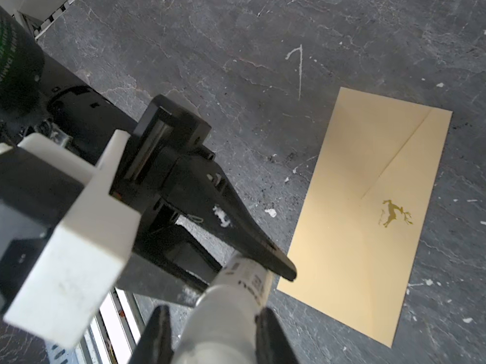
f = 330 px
Would swinging the camera right bring the envelope closer to the middle of the image?
A: no B: yes
B
To spot the envelope near the end of an edge-to-edge sweep of the photo, should the sweep begin at the right or left edge?
A: left B: right
A
